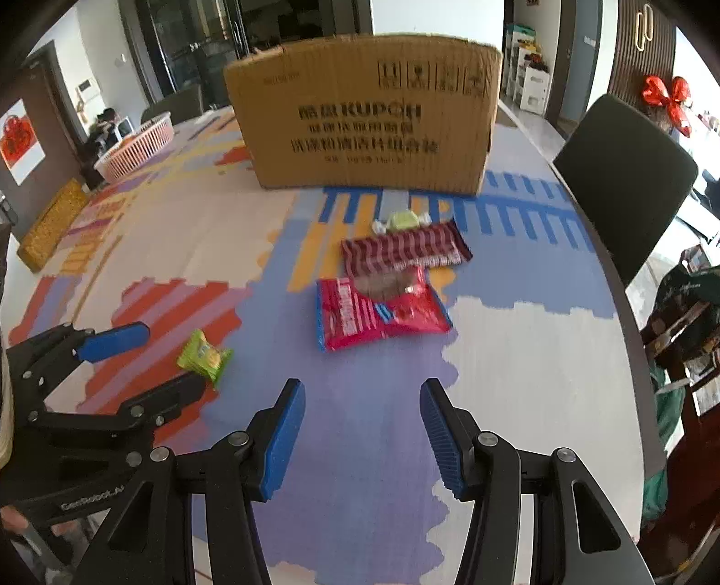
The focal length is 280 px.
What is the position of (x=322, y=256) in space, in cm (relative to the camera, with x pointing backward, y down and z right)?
(-22.6, -3.0, -3.0)

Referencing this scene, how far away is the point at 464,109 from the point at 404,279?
0.487 feet

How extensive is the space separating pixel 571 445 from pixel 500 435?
0.06m

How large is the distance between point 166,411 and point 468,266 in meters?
0.22

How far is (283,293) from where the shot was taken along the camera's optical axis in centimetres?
20.8

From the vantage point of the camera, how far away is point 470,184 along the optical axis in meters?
0.24

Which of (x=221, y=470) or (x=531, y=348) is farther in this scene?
(x=531, y=348)

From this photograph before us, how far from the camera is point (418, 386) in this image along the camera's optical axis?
6.25 inches

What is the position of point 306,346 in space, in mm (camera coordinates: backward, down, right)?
(-181, 36, -35)

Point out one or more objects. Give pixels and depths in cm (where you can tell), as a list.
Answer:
- red snack bag [379, 310]: 17.1 cm
- small pale green candy [404, 220]: 22.7 cm
- dark chair [628, 178]
- pink plastic basket [137, 146]
- dark red striped packet [404, 251]: 21.0 cm
- tall cardboard box [368, 114]: 20.1 cm

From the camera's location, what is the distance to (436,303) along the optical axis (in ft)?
0.59

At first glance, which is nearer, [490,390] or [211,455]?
[211,455]

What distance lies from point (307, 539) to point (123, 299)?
29.2 centimetres

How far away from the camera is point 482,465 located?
2.46 inches

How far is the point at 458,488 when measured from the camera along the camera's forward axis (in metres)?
0.06

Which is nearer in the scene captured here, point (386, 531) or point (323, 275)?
point (386, 531)

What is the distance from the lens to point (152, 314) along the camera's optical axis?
212 mm

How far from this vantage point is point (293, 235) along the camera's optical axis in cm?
24.4
